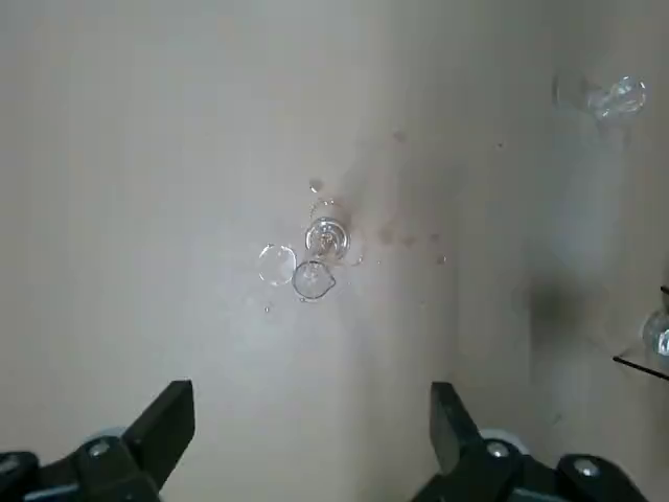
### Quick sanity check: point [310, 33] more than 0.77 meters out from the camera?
No

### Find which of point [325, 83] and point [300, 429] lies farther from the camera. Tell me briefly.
Point [300, 429] is farther.

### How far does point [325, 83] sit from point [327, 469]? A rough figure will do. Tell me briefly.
Somewhere around 0.55 meters.

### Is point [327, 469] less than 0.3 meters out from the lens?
No

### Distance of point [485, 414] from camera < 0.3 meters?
No

